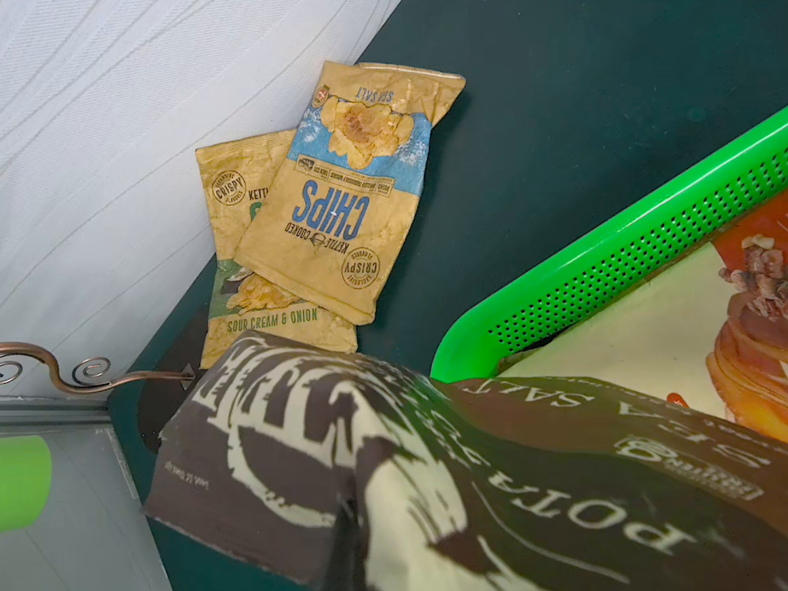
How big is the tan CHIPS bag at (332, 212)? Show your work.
Physical size ≈ 26.9 cm
Edges: (300, 295), (391, 66)
Size in pixels = sqrt((391 - 300)^2 + (295 - 66)^2) = 246 px
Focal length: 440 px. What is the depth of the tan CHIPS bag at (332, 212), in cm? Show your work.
Depth = focal length * physical size / size in pixels = 440 * 26.9 / 246 = 48.1 cm
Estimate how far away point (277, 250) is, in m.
0.533
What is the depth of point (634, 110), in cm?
40.0
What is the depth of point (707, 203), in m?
0.296
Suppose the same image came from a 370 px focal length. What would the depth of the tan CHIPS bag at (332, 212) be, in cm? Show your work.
Depth = focal length * physical size / size in pixels = 370 * 26.9 / 246 = 40.5 cm
